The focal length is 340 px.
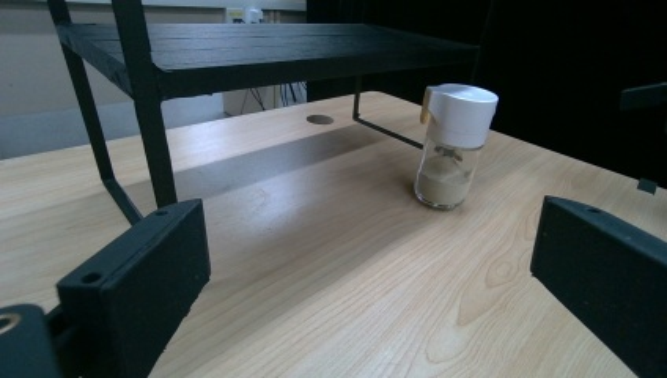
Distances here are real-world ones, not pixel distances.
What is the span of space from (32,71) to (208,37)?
4.446 feet

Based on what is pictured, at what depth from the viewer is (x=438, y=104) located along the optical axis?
39.6cm

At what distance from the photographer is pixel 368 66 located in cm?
34.8

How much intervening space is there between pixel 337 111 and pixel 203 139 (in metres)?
0.356

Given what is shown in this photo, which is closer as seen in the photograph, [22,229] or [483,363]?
[483,363]

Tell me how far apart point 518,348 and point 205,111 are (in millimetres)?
1824

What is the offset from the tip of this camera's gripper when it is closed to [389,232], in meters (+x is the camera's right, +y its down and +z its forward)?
(0.061, 0.048, 0.314)

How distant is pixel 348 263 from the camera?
0.369 meters

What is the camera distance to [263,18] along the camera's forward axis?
1.599m

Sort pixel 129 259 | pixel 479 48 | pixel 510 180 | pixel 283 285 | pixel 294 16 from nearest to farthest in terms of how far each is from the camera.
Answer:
pixel 129 259, pixel 283 285, pixel 479 48, pixel 510 180, pixel 294 16

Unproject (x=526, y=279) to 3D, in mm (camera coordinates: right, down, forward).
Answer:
(214, 100, 374)

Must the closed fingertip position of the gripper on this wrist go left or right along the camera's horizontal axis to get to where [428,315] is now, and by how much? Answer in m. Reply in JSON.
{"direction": "right", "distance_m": 0.080}

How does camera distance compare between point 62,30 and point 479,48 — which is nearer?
point 62,30

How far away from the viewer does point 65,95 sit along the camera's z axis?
1.339 meters

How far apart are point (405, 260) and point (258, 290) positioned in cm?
16.4

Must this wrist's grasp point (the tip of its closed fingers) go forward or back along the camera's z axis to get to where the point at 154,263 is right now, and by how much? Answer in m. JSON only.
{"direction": "back", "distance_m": 0.044}

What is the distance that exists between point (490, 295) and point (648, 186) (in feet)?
1.652

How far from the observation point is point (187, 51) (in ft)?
0.896

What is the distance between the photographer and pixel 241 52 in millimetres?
290

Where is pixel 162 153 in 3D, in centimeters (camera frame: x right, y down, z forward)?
(-12.0, -2.5, 24.0)

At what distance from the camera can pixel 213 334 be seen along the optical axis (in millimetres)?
277

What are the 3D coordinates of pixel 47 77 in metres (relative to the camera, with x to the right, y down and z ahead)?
(-1.078, -0.420, 1.282)

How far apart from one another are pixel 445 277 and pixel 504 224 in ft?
0.536

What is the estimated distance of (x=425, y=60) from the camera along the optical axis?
41.9 cm

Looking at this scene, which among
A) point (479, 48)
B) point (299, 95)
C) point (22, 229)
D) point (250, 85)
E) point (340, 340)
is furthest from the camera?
point (299, 95)

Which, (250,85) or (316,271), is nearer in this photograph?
(250,85)

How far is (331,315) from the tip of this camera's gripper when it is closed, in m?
0.222
